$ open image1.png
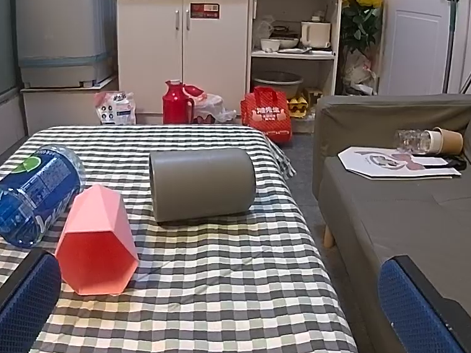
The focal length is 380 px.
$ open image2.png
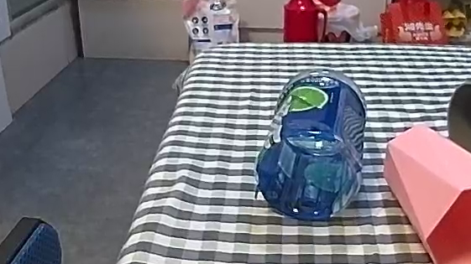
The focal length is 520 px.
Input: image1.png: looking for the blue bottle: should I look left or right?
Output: Left.
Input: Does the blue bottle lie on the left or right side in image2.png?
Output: Right.
